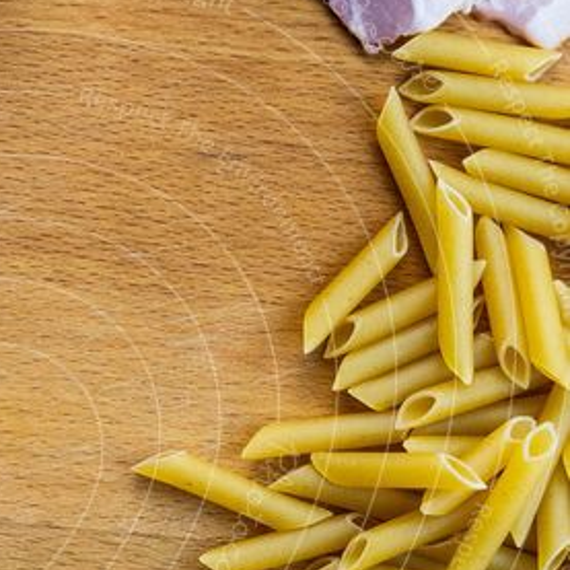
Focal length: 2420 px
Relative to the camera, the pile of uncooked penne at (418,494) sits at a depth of 56.4 cm.
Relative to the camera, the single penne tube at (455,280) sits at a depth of 55.7 cm.
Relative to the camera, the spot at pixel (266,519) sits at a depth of 55.9 cm.
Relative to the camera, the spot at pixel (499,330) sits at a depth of 56.2 cm.
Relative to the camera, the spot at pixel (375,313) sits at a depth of 56.3 cm.
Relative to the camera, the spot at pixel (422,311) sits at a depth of 56.6 cm.
